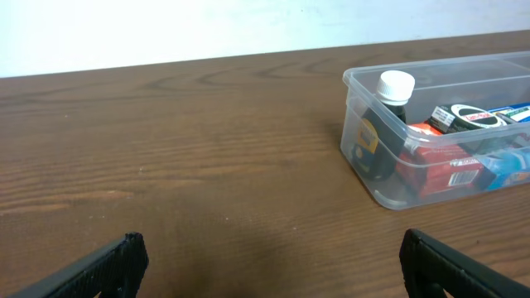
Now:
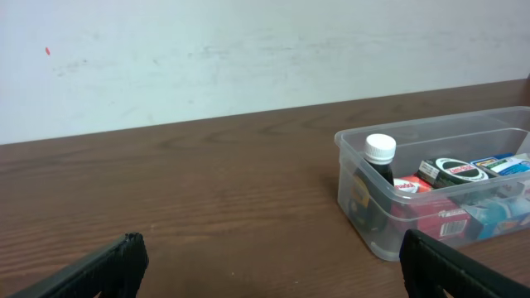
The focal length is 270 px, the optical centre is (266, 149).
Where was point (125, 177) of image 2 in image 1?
[110, 118]
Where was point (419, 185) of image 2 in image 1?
[430, 133]
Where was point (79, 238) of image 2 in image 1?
[61, 180]
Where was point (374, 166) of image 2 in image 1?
[388, 107]
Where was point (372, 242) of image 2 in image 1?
[375, 191]
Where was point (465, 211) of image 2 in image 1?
[478, 161]
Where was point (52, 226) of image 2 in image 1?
[31, 167]
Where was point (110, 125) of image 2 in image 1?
[93, 63]
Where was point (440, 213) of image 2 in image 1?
[452, 162]
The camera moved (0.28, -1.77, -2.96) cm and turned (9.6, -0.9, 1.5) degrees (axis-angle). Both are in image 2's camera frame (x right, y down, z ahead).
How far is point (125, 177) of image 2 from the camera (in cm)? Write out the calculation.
In image 1: (110, 118)
Lens distortion: small
Corrected for the turn = (110, 118) rotated by (-9.6, 0.9, -1.5) degrees = (116, 167)
Parallax in y = 167 - 177 = -10 px
Pixels from centre = 167 - 149 = 18 px
Depth = (focal length × move down - pixels from centre × move ahead) / parallax = (270 × (-1.77) - 18 × (-2.96)) / (-10) = (-477.9 - (-53.28)) / (-10) = -424.62 / (-10) = 42.5 cm
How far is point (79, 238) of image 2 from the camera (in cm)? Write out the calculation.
In image 1: (61, 180)
Lens distortion: small
Corrected for the turn = (61, 180) rotated by (-9.6, 0.9, -1.5) degrees = (62, 232)
Parallax in x = 62 - 79 = -17 px
Pixels from centre = 62 - 266 = -204 px
Depth = (focal length × move right - pixels from centre × move ahead) / parallax = (270 × 0.28 - (-204) × (-2.96)) / (-17) = (75.6 - 603.84) / (-17) = -528.24 / (-17) = 31.1 cm
